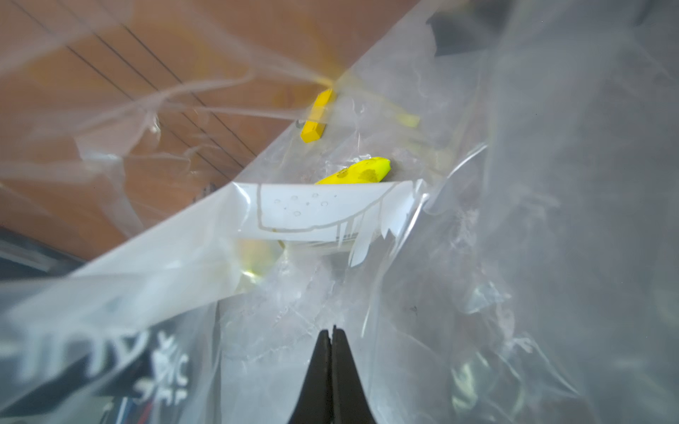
does the spot at pixel x=344, y=350 sit closer to the lens than the spot at pixel x=556, y=96 does
Format: JSON Answer: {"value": true}
does the spot at pixel x=157, y=193 sit closer to the lens than the spot at pixel x=402, y=98 does
Format: JSON Answer: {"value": false}
does the spot at pixel x=481, y=331 sit closer to the lens than the spot at pixel x=465, y=22 does
Format: JSON Answer: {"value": true}
